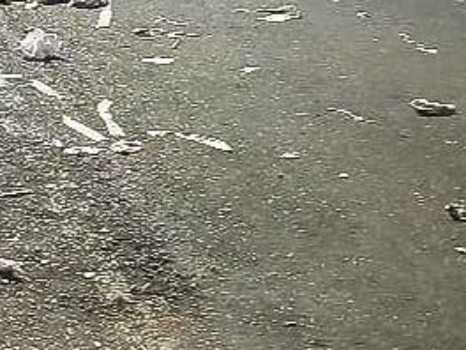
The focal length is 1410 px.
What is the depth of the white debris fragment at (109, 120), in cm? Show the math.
Edge pixels: (100, 101), (118, 139)
Physical span ≈ 17.3 cm
Span in pixels = √((118 - 100)² + (139 - 101)²) = 42 px
Depth = focal length · physical span / span in pixels = 1410 · 17.3 / 42 = 580.8 cm
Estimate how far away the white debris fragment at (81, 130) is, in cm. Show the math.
Edge pixels: (62, 119), (104, 142)
Physical span ≈ 19.4 cm
Span in pixels = √((104 - 62)² + (142 - 119)²) = 48 px
Depth = focal length · physical span / span in pixels = 1410 · 19.4 / 48 = 569.9 cm
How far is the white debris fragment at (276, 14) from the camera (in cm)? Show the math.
Edge pixels: (257, 19), (300, 12)
Physical span ≈ 25.1 cm
Span in pixels = √((300 - 257)² + (19 - 12)²) = 44 px
Depth = focal length · physical span / span in pixels = 1410 · 25.1 / 44 = 804.3 cm
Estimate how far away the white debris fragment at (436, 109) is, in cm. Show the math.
Edge pixels: (410, 105), (456, 113)
Physical span ≈ 20.8 cm
Span in pixels = √((456 - 410)² + (113 - 105)²) = 47 px
Depth = focal length · physical span / span in pixels = 1410 · 20.8 / 47 = 624.0 cm
